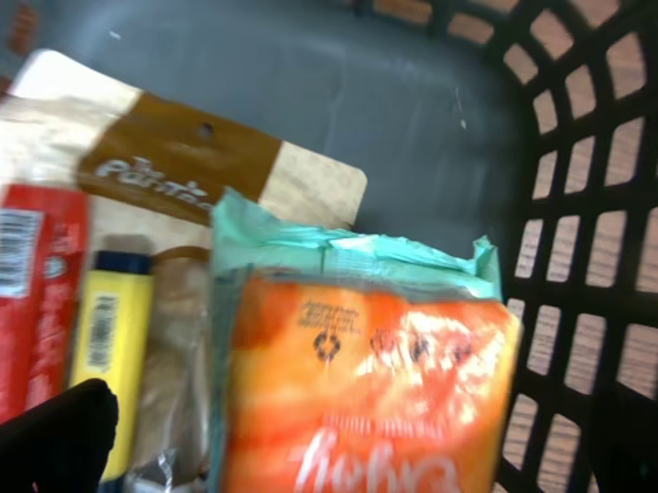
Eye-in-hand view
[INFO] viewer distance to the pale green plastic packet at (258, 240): 0.110 metres.
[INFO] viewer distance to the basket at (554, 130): 0.195 metres.
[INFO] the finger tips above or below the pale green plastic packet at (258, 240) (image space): Below.
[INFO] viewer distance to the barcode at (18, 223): 0.166 metres.
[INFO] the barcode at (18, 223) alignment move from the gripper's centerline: 0.123 metres left, 0.007 metres up.
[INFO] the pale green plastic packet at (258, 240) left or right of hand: Left.
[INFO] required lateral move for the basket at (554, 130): Right.
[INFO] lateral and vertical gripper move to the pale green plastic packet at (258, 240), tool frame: 0.021 metres left, 0.026 metres up.
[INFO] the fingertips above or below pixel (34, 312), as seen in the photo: Below.
